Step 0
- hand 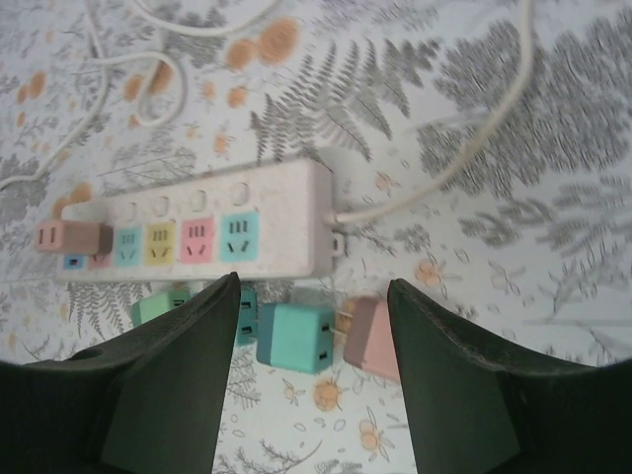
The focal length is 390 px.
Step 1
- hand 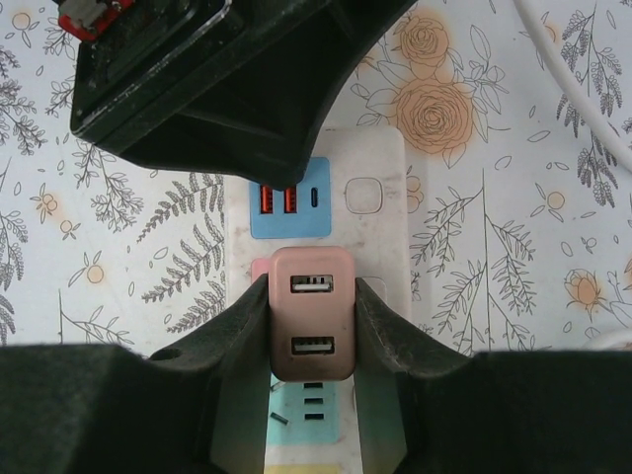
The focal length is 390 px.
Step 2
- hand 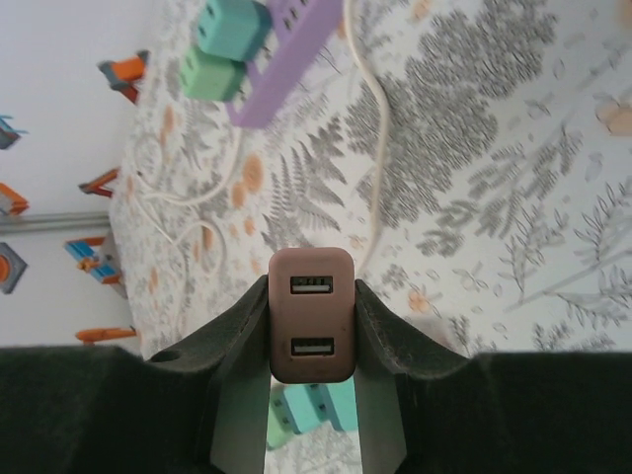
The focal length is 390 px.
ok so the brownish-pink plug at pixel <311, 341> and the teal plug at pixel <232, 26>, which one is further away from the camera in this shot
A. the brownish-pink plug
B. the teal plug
B
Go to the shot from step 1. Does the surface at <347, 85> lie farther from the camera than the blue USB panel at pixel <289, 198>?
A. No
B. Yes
B
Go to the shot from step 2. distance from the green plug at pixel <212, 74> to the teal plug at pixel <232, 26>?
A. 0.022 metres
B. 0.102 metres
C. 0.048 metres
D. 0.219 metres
C
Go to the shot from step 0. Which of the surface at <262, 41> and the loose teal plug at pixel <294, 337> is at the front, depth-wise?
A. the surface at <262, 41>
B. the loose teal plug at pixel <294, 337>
B
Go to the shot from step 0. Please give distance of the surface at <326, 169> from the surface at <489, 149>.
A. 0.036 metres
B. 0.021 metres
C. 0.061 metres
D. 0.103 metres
D
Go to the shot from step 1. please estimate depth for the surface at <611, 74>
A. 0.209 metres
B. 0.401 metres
A
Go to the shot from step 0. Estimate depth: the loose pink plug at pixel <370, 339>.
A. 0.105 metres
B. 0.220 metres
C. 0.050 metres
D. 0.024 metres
B
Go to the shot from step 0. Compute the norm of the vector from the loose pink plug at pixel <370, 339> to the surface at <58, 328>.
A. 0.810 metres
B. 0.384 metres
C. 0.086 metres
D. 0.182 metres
B
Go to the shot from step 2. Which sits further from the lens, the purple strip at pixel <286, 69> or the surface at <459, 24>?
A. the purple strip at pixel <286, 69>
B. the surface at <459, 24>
A
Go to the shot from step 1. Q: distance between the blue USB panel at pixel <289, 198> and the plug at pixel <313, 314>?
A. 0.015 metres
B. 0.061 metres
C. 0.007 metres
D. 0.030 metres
B
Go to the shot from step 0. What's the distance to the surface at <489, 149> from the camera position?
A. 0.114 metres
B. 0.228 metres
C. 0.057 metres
B
